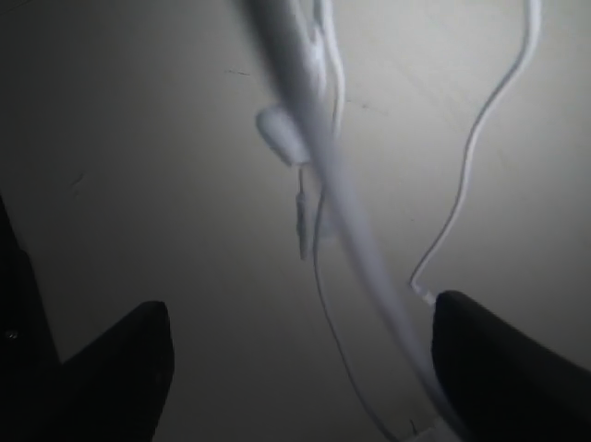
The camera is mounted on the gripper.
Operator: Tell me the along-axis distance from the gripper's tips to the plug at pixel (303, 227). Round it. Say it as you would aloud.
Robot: Twenty-seven centimetres.
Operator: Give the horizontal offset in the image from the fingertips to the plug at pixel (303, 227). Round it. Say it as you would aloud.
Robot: Right: one centimetre.
